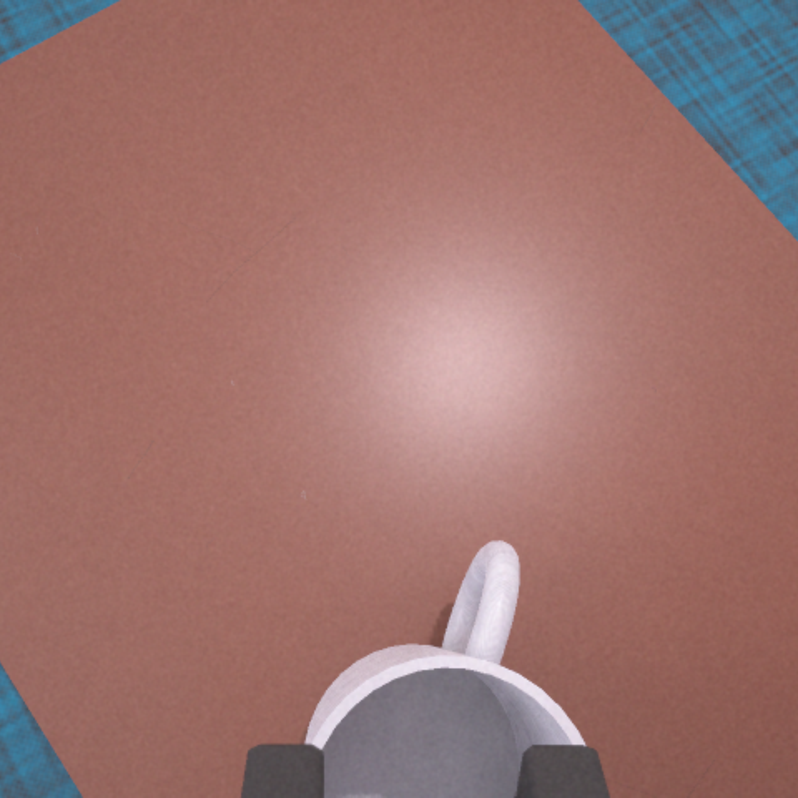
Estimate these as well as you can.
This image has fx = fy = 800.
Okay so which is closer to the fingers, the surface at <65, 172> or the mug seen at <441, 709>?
Go with the mug seen at <441, 709>.

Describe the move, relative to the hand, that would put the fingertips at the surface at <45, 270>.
Move 13.9 cm to the left, 0.3 cm up and 22.6 cm forward.

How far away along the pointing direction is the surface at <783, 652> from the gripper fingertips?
Approximately 13.2 cm.

